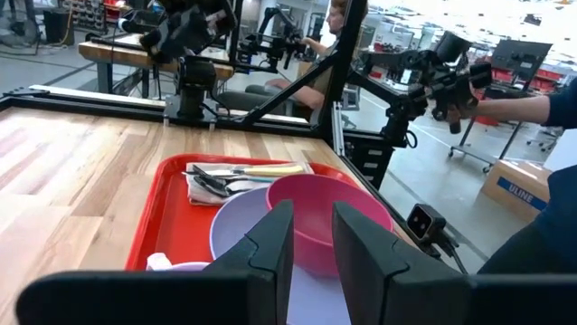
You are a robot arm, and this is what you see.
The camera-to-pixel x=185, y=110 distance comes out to 733mm.
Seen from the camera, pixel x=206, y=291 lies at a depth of 35mm.
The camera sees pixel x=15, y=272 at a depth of 285mm.
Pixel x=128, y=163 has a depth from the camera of 513mm.
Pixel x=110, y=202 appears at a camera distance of 408mm.
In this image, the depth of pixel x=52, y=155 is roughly 488mm.
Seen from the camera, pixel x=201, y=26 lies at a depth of 517mm.
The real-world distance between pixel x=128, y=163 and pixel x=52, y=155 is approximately 120mm.
